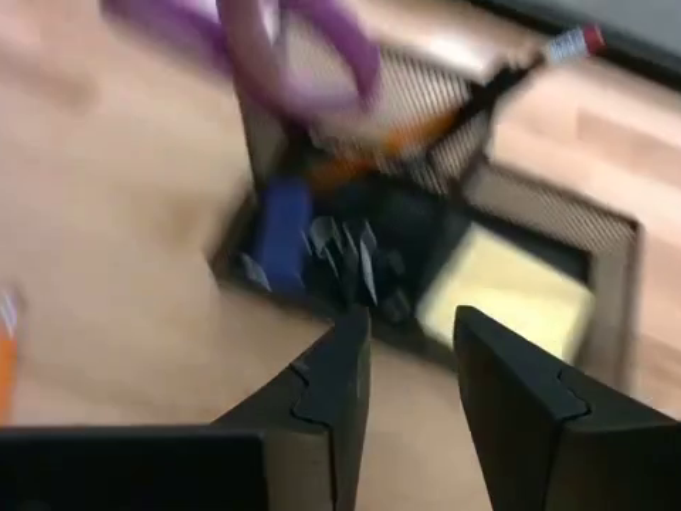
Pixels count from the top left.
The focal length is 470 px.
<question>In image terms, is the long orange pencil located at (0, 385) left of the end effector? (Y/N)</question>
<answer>Y.</answer>
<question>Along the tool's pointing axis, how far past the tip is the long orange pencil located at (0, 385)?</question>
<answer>3.3 inches.</answer>
